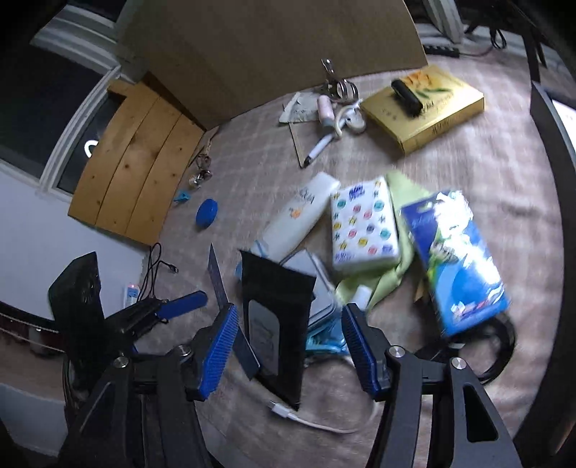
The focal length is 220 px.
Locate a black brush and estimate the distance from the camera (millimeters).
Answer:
(407, 97), 162 millimeters

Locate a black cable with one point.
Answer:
(500,356)

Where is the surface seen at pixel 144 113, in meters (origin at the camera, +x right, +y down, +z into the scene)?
(-0.385, -0.360, 0.419)

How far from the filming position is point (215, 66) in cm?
32.0

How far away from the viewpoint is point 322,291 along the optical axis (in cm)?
17.9

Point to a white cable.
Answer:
(280, 410)

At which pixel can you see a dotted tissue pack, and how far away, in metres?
(364, 223), 0.167 metres

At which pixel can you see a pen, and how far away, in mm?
[319, 149], 254 mm

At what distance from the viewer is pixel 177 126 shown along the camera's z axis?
489mm

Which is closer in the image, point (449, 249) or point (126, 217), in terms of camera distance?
point (449, 249)

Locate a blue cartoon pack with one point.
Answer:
[457, 259]

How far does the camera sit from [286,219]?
220 millimetres

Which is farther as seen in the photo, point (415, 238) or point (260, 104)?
point (260, 104)

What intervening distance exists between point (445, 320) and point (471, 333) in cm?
3.4

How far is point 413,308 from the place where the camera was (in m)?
0.151

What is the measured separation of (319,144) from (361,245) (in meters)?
0.155

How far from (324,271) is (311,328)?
0.051 meters

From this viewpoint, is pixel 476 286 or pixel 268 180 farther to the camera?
pixel 268 180

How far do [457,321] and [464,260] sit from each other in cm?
4.4

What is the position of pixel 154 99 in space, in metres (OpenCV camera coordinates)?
(-0.371, -0.413, 0.425)

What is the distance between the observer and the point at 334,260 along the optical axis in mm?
175

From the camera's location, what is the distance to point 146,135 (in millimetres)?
437

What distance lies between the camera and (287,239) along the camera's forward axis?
0.722 feet
